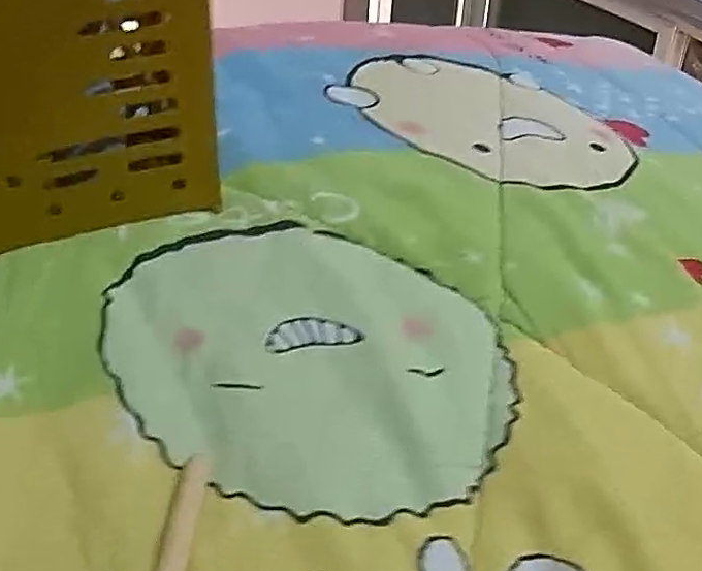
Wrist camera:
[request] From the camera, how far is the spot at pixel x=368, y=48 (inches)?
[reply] 14.4
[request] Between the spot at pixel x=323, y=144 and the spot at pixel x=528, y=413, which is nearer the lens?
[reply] spot at pixel x=528, y=413
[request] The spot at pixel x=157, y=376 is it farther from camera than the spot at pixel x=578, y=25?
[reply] nope
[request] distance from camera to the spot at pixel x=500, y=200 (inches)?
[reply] 9.8
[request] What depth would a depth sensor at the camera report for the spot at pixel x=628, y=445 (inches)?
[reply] 6.3
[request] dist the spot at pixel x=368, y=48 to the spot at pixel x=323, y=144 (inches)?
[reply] 5.1
